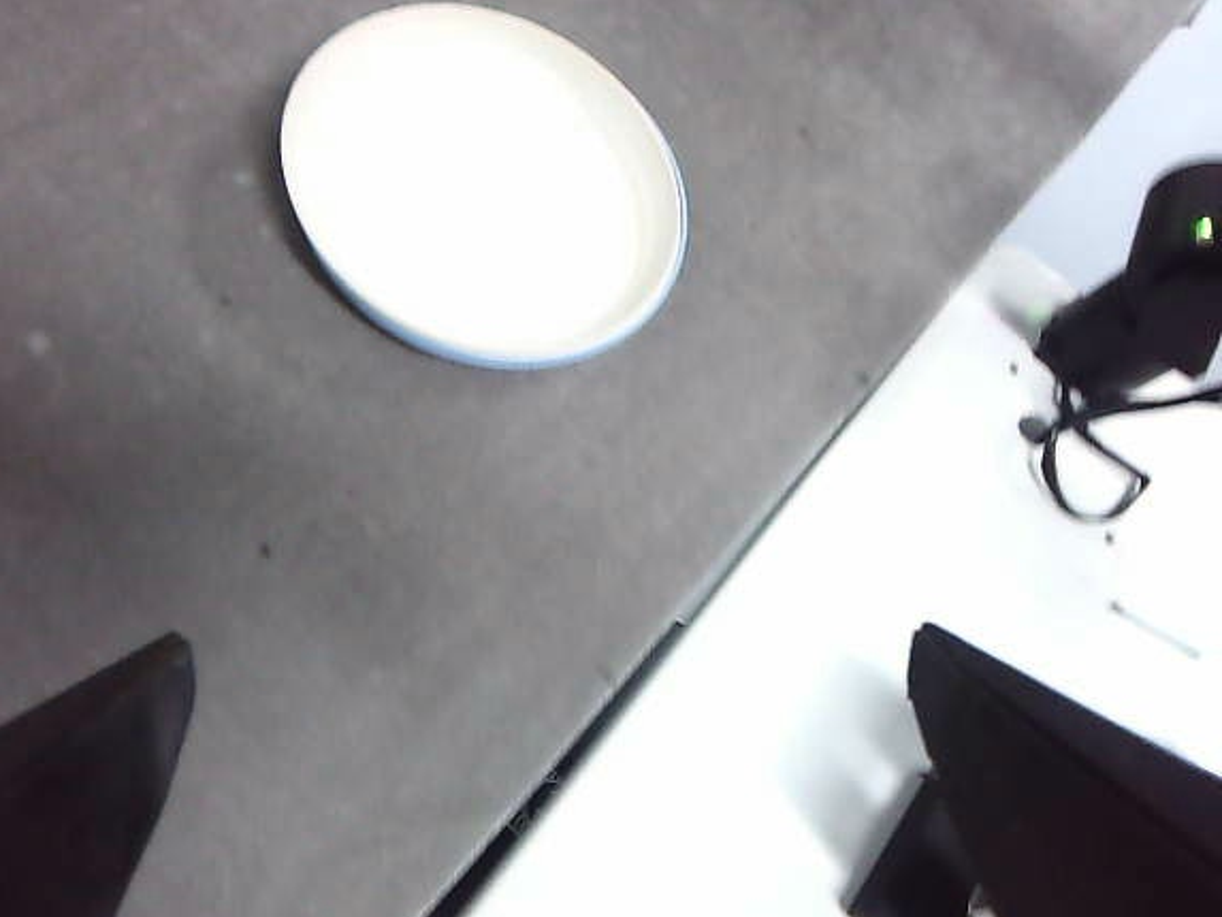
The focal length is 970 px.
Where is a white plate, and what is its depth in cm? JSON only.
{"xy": [485, 188], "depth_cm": 50.8}
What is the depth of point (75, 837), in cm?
9.7
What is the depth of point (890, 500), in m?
0.505
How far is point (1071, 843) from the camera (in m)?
0.089
